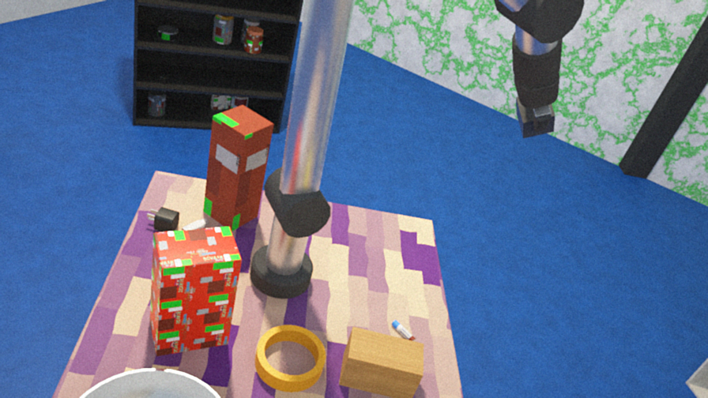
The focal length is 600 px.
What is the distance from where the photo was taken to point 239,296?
3.009 feet

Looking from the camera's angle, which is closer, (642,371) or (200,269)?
(200,269)

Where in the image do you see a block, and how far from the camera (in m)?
(382, 364), 0.800 m

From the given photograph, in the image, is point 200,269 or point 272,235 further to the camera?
point 272,235

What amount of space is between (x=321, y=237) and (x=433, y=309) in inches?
9.19

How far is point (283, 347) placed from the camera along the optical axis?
0.861 meters

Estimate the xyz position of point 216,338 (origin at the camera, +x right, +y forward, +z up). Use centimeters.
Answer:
(-18.8, 82.4, -19.1)

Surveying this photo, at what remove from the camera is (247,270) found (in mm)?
964

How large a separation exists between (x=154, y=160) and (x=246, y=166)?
1.653 m

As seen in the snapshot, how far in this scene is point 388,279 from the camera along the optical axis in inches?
40.25

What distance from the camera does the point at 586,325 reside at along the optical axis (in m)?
2.282

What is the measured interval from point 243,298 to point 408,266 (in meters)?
0.304

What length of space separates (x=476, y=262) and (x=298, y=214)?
1713mm

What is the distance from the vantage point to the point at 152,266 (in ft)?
2.539

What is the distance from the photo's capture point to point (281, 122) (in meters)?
2.945

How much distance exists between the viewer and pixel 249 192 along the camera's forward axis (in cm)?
100.7

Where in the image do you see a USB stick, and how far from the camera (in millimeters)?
(197, 224), 1010 millimeters

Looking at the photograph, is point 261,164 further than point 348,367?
Yes

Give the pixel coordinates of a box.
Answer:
(193, 288)

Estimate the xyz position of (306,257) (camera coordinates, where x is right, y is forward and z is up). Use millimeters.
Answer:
(-76, 968, -95)
